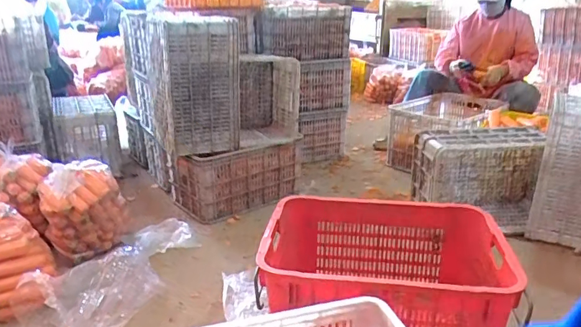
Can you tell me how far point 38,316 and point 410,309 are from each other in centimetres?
98.2

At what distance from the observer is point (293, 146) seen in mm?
2305

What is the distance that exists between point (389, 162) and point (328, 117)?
1.616ft

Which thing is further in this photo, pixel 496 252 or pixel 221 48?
pixel 221 48

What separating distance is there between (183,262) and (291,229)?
1.488 feet

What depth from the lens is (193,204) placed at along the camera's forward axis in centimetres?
198.7

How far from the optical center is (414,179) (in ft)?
6.351

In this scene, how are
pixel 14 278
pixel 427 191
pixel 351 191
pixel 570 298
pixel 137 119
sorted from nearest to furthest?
1. pixel 14 278
2. pixel 570 298
3. pixel 427 191
4. pixel 351 191
5. pixel 137 119

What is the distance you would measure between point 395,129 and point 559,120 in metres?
1.225

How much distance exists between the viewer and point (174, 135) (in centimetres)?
194.0

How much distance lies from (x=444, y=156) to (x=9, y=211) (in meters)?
1.530

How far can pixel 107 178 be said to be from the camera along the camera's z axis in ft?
5.472

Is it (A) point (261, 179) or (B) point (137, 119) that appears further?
(B) point (137, 119)

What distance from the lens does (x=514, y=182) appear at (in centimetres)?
204.5

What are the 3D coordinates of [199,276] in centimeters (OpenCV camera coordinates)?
(-30.6, 38.1, 156.3)

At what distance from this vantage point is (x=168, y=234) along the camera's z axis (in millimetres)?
1770

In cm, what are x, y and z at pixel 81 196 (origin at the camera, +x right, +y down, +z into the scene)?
(-71.6, 11.4, 159.1)

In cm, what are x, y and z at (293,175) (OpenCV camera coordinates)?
(1.6, 5.5, 223.3)

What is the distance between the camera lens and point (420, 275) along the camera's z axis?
145.9cm

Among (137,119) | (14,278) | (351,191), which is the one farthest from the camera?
(137,119)

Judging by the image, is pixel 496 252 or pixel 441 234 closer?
pixel 496 252

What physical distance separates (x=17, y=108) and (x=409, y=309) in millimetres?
1926

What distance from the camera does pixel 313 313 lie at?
945 mm
